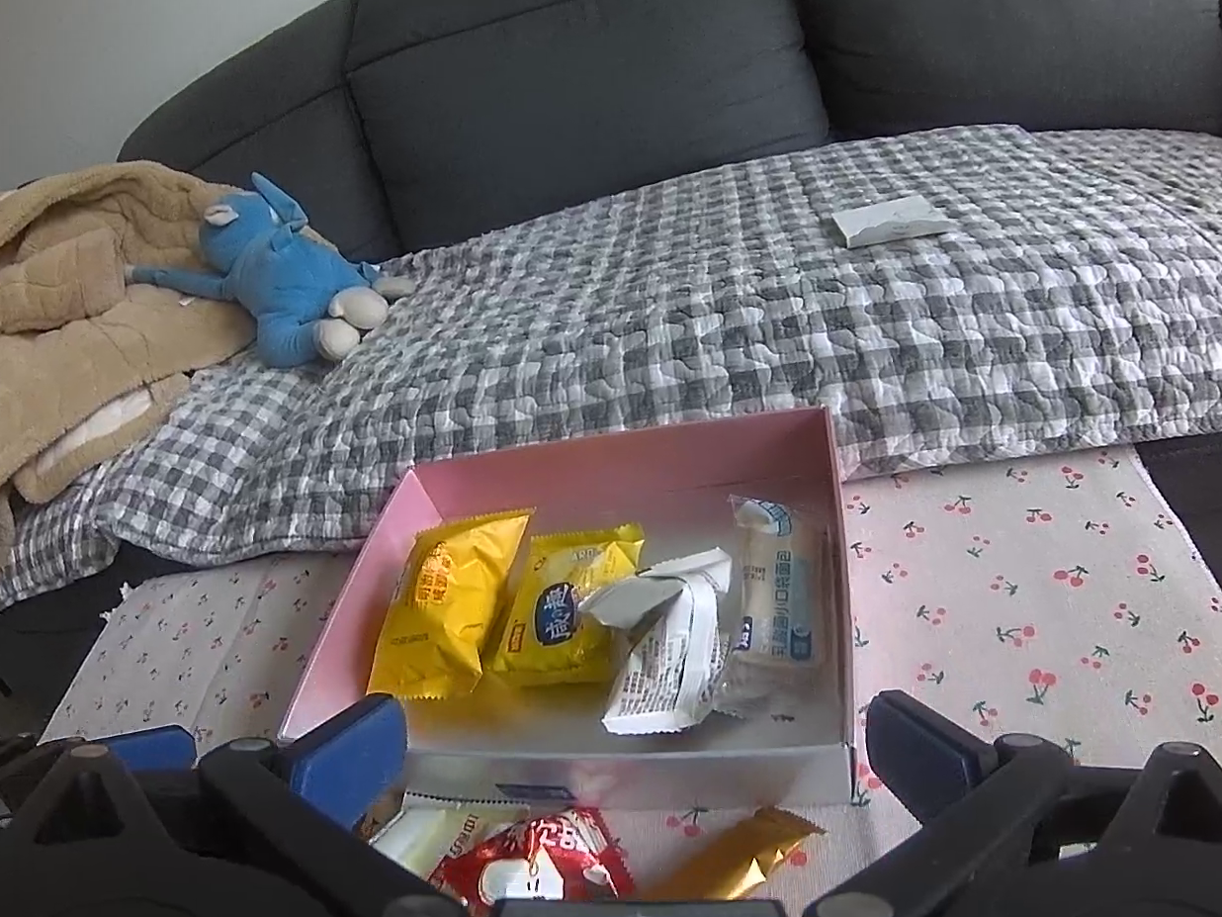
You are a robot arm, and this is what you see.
Ignore everything else; how wide is the yellow bag at pixel (457, 567) (centimetres)? Number only.
4.9

Which is nearest the camera out of the beige blanket at pixel (45, 402) and the yellow bag at pixel (457, 567)?
yellow bag

